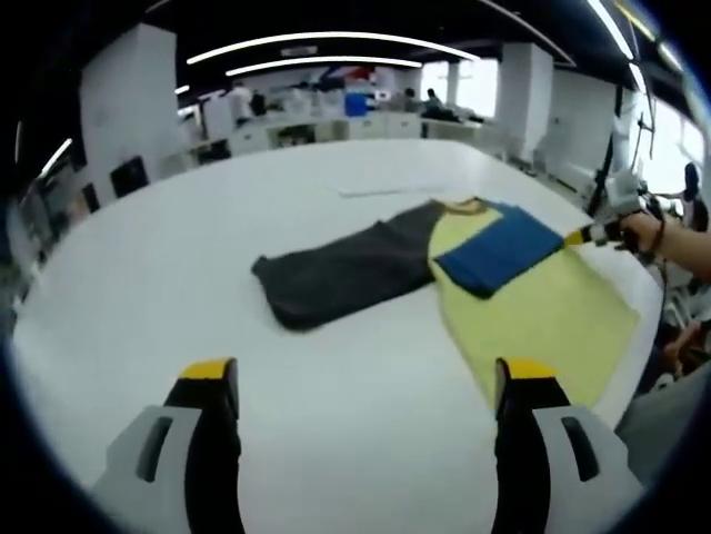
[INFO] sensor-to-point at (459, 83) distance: 421.7 centimetres.
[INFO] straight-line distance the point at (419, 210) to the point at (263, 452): 41.2 centimetres.
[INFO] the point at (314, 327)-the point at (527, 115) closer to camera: The point at (314, 327).
